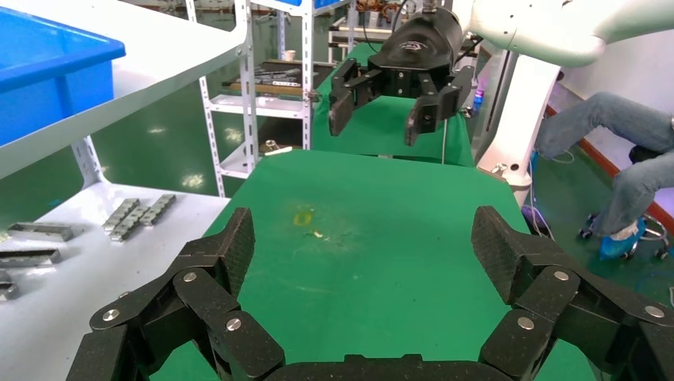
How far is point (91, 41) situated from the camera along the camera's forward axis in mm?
382

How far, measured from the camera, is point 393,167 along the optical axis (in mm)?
866

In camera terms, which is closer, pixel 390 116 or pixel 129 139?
pixel 390 116

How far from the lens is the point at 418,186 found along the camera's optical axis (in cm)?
78.9

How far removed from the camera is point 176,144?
2.716m

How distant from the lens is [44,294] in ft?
2.064

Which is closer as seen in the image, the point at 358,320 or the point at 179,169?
the point at 358,320

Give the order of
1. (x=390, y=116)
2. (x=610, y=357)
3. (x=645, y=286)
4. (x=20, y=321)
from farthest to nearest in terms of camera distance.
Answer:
(x=645, y=286)
(x=390, y=116)
(x=20, y=321)
(x=610, y=357)

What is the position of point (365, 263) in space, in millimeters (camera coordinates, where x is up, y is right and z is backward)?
(-113, 45, -574)

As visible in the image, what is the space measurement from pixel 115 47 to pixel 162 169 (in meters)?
2.254

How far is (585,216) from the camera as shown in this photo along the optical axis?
2.328 meters

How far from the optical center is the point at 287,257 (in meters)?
0.576

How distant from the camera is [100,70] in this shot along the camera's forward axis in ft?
1.187

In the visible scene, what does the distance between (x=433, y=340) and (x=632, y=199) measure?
70.33 inches

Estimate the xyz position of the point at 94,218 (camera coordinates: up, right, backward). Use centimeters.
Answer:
(-5.8, -58.6, -82.5)

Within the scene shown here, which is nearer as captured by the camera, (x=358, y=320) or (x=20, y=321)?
(x=358, y=320)

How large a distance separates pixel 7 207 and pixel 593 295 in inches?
111.58

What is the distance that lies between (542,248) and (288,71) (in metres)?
1.833

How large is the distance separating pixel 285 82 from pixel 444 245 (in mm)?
1271

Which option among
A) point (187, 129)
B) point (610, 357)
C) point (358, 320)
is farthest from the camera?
point (187, 129)

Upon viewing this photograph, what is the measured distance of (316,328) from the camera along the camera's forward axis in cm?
46.5

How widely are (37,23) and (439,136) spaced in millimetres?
1217

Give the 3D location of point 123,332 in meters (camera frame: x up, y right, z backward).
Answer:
(-0.035, -0.054, -0.086)
